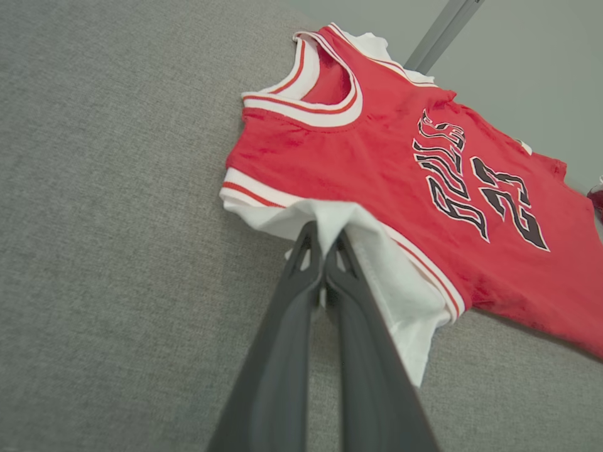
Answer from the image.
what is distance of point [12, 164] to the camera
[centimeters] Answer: 12.5cm.
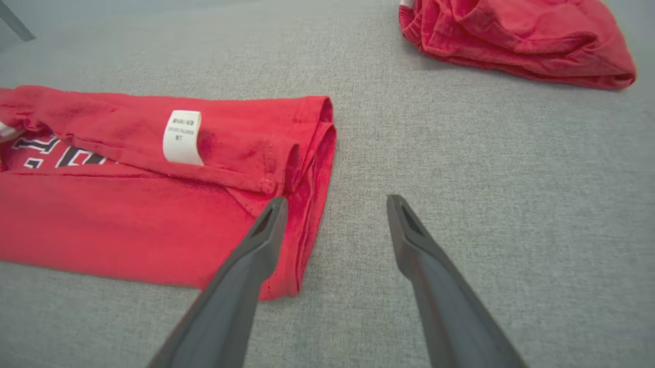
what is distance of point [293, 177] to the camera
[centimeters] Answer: 13.1cm.
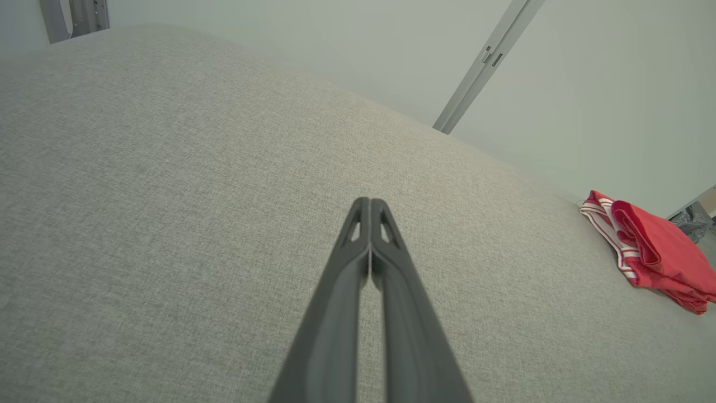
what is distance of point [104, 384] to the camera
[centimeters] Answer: 12.5cm.
